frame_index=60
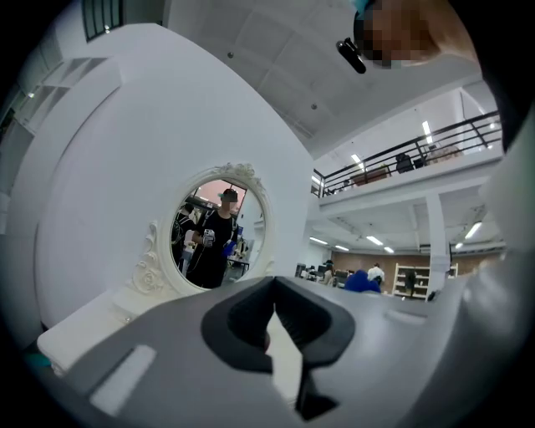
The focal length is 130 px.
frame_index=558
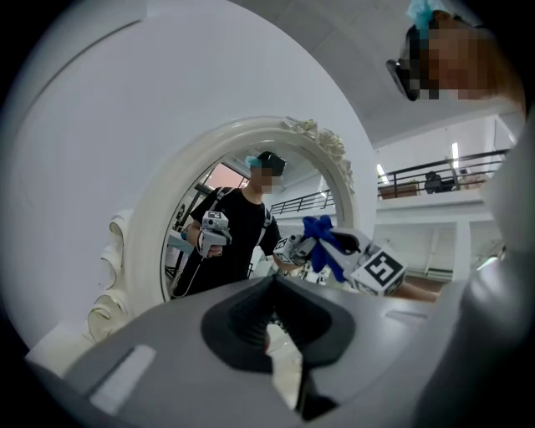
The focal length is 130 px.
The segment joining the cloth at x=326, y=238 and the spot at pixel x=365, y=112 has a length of 4.7 m.
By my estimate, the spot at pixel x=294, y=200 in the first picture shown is 0.8 m from the camera.
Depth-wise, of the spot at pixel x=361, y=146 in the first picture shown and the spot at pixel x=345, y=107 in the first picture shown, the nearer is the spot at pixel x=345, y=107 in the first picture shown.
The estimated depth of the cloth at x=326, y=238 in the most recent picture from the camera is 0.3 m.
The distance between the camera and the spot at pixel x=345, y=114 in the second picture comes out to 0.5 m.
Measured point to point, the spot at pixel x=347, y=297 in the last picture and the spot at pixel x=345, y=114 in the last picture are 0.8 m apart.
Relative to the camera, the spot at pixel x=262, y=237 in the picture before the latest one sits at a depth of 0.7 m.
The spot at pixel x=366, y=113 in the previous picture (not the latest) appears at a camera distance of 2.5 m.
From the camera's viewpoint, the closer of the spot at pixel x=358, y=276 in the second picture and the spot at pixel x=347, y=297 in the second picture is the spot at pixel x=347, y=297 in the second picture.
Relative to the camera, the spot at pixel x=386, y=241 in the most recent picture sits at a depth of 2.9 m.
